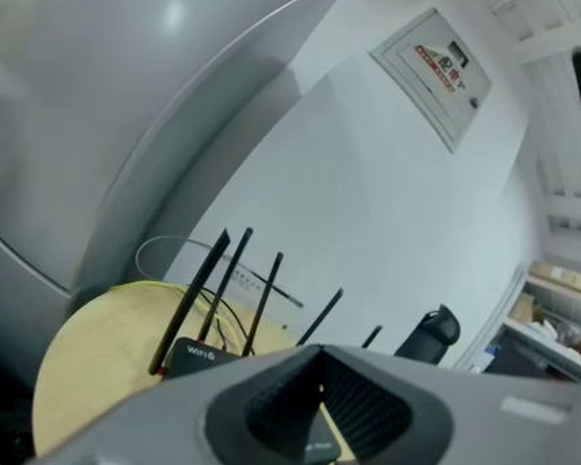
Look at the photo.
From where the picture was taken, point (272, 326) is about 529 millimetres away.
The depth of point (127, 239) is 460 millimetres.
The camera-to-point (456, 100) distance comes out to 547 millimetres.
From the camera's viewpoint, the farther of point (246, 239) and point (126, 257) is point (126, 257).
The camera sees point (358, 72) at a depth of 505 millimetres.
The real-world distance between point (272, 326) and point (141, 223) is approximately 469 millimetres.
